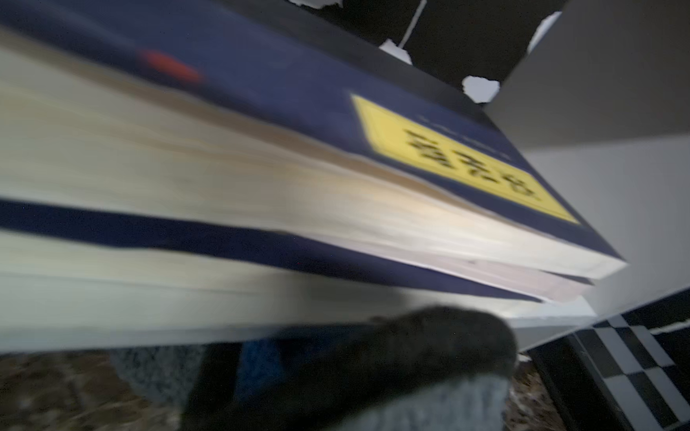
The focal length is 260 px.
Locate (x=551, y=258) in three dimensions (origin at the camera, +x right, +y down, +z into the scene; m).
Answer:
(0.068, 0.013, 0.087)

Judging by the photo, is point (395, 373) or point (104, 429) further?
point (104, 429)

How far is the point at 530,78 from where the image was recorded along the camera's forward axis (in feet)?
0.576

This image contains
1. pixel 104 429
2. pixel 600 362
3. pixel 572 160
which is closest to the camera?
pixel 104 429

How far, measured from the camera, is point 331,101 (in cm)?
7.5

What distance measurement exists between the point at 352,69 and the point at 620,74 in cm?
13.8

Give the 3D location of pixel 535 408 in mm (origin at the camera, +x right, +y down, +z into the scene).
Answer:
(168, 159, 232)

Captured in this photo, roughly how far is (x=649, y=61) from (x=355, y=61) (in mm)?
138

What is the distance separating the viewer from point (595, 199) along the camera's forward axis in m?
0.136

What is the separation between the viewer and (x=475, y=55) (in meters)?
0.382

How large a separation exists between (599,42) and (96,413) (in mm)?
312

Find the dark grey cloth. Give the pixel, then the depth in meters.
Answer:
(379, 361), 0.062 meters

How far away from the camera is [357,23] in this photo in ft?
1.078

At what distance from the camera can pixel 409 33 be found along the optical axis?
34.8cm

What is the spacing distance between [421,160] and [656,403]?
355 mm

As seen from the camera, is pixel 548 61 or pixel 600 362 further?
pixel 600 362

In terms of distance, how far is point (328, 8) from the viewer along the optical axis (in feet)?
1.022

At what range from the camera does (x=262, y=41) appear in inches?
3.29
